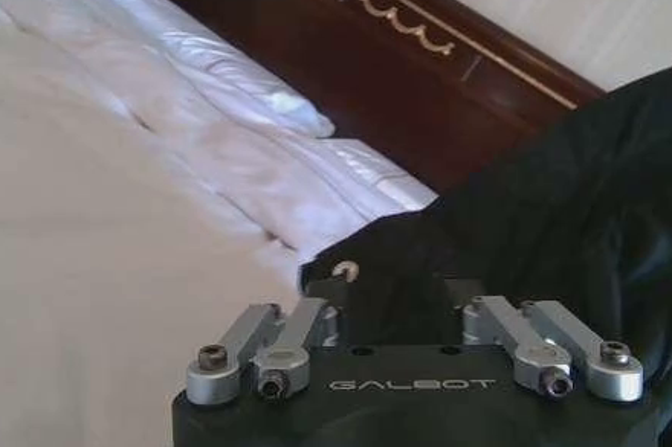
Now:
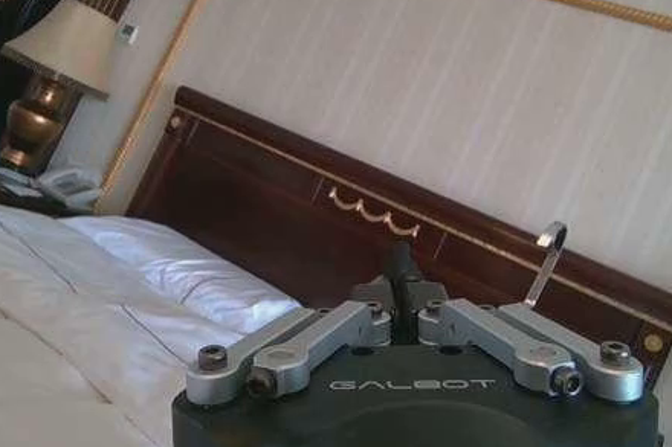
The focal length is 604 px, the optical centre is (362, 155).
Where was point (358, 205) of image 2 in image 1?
[390, 13]
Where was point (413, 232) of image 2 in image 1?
[445, 50]
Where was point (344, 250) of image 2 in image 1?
[368, 58]
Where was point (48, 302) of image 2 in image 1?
[80, 28]
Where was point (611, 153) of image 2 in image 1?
out of view
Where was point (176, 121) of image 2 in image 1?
out of view
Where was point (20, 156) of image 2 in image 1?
out of view
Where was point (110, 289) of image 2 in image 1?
[137, 38]
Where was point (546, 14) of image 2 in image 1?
out of view
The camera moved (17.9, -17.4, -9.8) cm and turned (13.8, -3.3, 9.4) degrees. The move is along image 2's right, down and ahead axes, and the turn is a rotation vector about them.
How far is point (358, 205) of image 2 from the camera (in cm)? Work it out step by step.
Match in image 1: (390, 13)
Lens distortion: small
Corrected for the turn = (390, 13) rotated by (-13.8, 3.3, -9.4) degrees = (412, 155)
Parallax in x = 412 - 358 = 54 px
Pixels from centre = 412 - 362 = 50 px
Depth = (focal length * move right - pixels from centre * move ahead) / parallax = (604 * 17.9 - 50 * (-9.8)) / 54 = (10811.6 - (-490)) / 54 = 11301.6 / 54 = 209.3 cm
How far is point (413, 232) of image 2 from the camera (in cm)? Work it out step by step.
Match in image 1: (445, 50)
Lens distortion: small
Corrected for the turn = (445, 50) rotated by (-13.8, 3.3, -9.4) degrees = (473, 181)
Parallax in x = 473 - 413 = 60 px
Pixels from centre = 473 - 362 = 111 px
Depth = (focal length * move right - pixels from centre * move ahead) / parallax = (604 * 17.9 - 111 * (-9.8)) / 60 = (10811.6 - (-1087.8)) / 60 = 11899.4 / 60 = 198.3 cm
